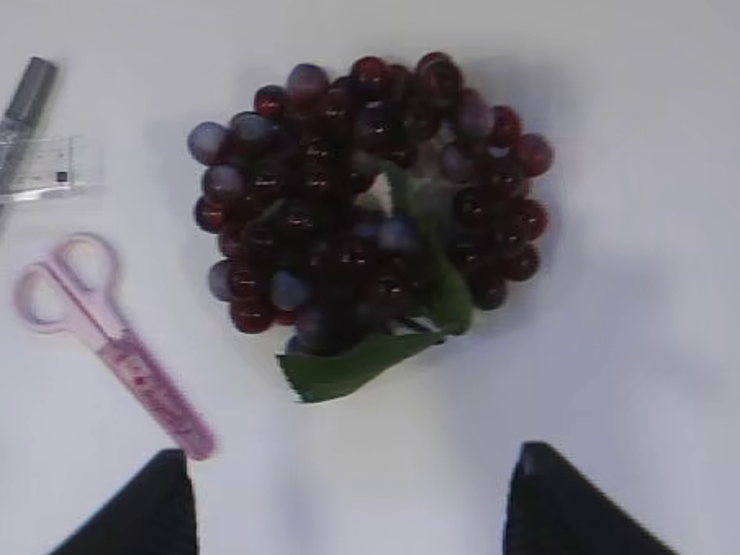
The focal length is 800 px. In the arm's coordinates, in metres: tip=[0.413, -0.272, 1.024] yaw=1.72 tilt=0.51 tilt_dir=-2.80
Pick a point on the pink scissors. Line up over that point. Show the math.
Pink scissors: pixel (92, 315)
Spot straight below the gripper: (392, 395)
Gap right in the image ≈ -0.141 m
Gap up in the image ≈ 0.037 m
Image right, in the arm's axes = (cos(yaw), sin(yaw)) = (cos(1.72), sin(1.72)) = (-0.149, 0.989)
Image up, in the arm's axes = (-sin(yaw), cos(yaw)) = (-0.989, -0.149)
Move = gap right · image right + gap up · image up = -0.141 · (-0.149, 0.989) + 0.037 · (-0.989, -0.149) = (-0.016, -0.145) m
Target = tip + move = (0.413, -0.272) + (-0.016, -0.145) = (0.397, -0.417) m
Distance to move = √((-0.016)² + (-0.145)²) = 0.146 m
Lined up already (within 0.02 m)? 0.146 ≥ 0.02, so no
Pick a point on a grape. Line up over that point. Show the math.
Grape: pixel (208, 138)
Spot straight below the gripper: (392, 395)
Gap right in the image ≈ -0.073 m
Gap up in the image ≈ 0.106 m
Image right, in the arm's axes = (cos(yaw), sin(yaw)) = (cos(1.72), sin(1.72)) = (-0.149, 0.989)
Image up, in the arm's axes = (-sin(yaw), cos(yaw)) = (-0.989, -0.149)
Move = gap right · image right + gap up · image up = -0.073 · (-0.149, 0.989) + 0.106 · (-0.989, -0.149) = (-0.094, -0.088) m
Target = tip + move = (0.413, -0.272) + (-0.094, -0.088) = (0.319, -0.360) m
Distance to move = √((-0.094)² + (-0.088)²) = 0.129 m
Lined up already (within 0.02 m)? 0.129 ≥ 0.02, so no
